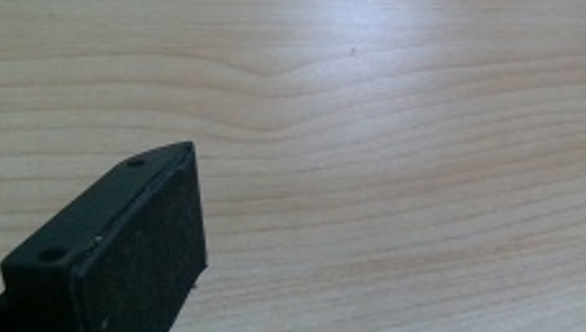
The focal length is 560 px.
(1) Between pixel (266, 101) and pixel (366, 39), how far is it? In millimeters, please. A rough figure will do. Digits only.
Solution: 49
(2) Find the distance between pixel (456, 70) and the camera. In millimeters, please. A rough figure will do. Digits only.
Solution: 192
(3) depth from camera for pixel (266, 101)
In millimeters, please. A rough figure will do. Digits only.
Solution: 176
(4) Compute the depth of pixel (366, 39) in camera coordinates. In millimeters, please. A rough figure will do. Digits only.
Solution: 200
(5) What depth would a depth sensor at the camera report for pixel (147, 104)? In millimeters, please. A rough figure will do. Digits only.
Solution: 172
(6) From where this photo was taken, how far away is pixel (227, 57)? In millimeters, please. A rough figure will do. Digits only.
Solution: 188
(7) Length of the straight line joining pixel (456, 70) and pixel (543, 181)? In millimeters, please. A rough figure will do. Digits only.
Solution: 53
